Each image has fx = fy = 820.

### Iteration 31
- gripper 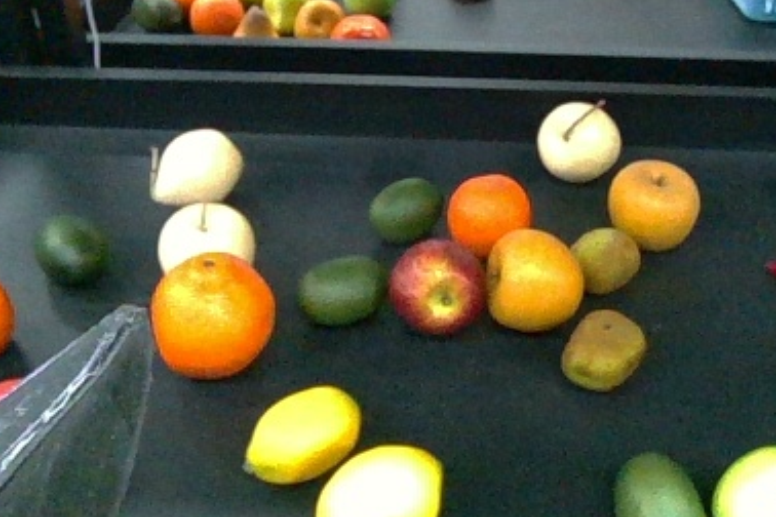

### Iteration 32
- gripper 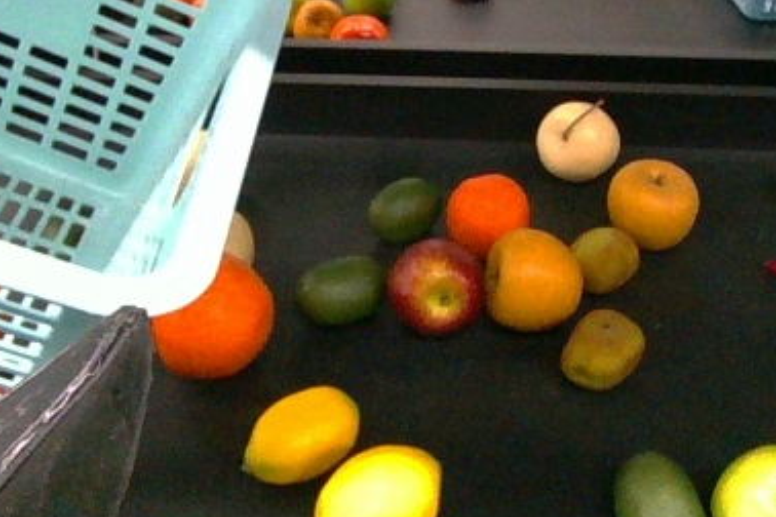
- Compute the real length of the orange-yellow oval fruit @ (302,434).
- Best guess, 88 millimeters.
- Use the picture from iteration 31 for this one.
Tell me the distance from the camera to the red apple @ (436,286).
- 686 millimeters from the camera.
